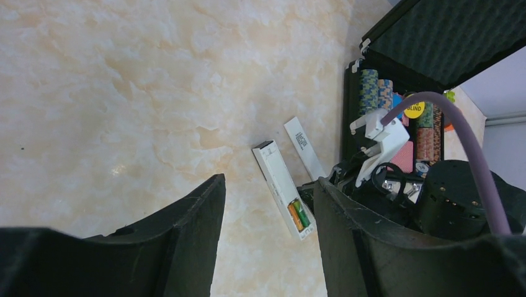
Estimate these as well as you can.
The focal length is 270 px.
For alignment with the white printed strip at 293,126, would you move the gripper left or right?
right
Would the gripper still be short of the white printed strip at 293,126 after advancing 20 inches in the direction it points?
no
